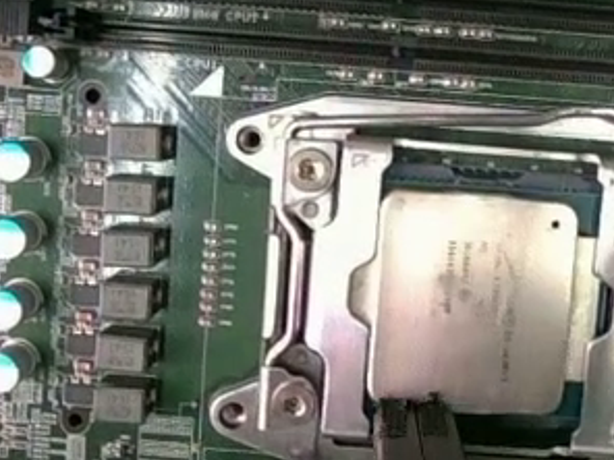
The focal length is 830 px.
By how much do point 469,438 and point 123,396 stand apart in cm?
6.9

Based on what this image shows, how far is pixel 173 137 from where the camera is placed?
0.550 feet

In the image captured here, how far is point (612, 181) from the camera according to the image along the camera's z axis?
0.155m

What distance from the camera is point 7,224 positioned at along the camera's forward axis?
0.537ft

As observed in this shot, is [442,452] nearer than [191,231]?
Yes

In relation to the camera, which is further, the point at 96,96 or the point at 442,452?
the point at 96,96

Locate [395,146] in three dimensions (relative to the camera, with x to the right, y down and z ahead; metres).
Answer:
(0.018, -0.017, 0.161)

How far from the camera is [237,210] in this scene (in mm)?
169

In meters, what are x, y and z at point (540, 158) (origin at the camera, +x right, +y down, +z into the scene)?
(0.047, -0.014, 0.160)

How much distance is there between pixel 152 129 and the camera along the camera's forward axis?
16.1 centimetres

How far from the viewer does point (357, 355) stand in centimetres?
16.3

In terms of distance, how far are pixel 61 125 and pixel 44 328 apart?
4.2 cm

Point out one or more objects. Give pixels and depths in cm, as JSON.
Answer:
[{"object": "cpu", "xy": [467, 289], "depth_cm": 15.9}]

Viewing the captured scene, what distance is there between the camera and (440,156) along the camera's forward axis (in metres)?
0.162

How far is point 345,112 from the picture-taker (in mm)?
163

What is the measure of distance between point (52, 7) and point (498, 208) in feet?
0.304

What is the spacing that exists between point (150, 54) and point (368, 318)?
0.224ft
